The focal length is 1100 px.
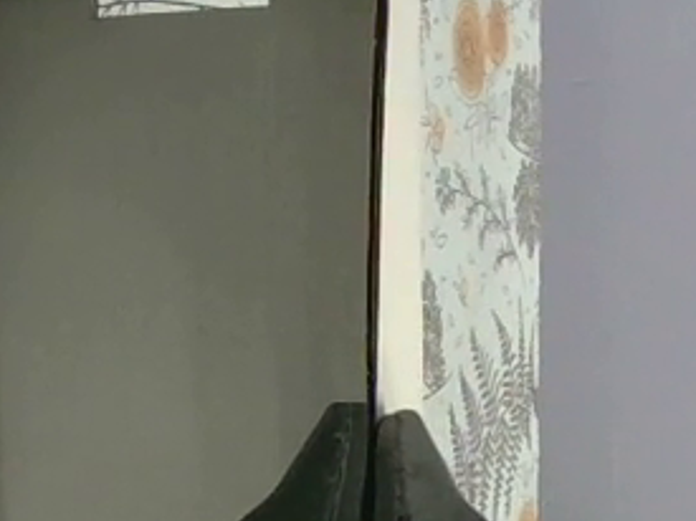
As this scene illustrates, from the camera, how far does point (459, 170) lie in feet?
1.38

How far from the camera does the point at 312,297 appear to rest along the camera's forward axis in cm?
16.4

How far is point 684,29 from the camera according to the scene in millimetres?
555

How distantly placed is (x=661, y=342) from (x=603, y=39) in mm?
162

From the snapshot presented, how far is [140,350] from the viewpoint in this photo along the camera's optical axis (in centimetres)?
17.6

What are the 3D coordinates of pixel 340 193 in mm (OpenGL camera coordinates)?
(-1, 9, -159)

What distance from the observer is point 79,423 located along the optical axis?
182 mm

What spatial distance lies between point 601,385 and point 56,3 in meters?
0.47

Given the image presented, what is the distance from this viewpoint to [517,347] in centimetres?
50.2

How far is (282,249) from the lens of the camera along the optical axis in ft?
0.54

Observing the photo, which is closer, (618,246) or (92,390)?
(92,390)

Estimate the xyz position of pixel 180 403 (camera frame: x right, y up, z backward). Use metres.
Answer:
(-0.026, -0.023, -0.175)

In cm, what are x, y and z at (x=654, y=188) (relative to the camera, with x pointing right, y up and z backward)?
(16.0, 3.7, -56.7)

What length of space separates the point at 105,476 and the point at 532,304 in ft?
1.21

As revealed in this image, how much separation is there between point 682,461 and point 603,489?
45mm

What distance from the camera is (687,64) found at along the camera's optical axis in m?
0.56

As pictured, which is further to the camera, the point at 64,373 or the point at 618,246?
the point at 618,246

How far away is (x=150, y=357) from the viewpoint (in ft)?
0.57

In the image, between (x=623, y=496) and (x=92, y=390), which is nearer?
(x=92, y=390)

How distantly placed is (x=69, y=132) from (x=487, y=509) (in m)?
0.33

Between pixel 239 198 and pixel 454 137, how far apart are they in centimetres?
26.1
